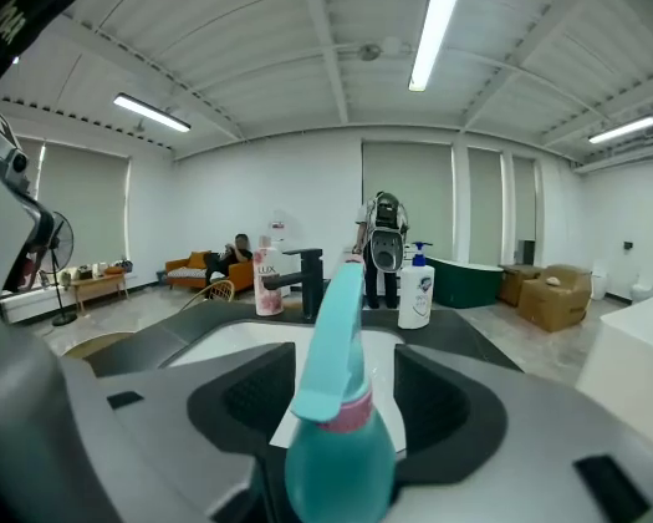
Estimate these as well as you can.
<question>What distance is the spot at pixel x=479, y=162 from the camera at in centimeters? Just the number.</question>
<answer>229</answer>
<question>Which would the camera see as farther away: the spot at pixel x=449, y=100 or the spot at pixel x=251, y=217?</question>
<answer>spot at pixel x=251, y=217</answer>
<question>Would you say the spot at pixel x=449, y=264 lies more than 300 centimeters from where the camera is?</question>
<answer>No</answer>
